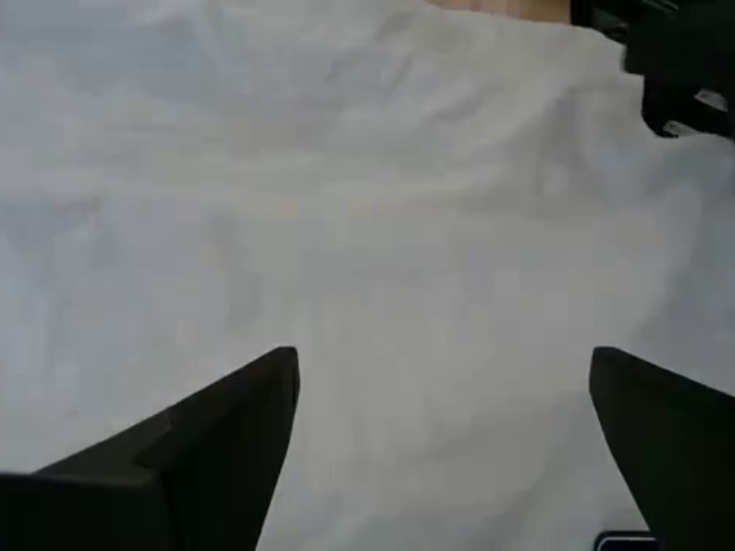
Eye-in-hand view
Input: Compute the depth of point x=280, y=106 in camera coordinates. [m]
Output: The depth at point x=280, y=106 is 0.253m.
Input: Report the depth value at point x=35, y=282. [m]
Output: Point x=35, y=282 appears at a camera distance of 0.186m.
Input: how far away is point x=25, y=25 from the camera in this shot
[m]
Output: The distance between the lens and point x=25, y=25 is 0.241m.
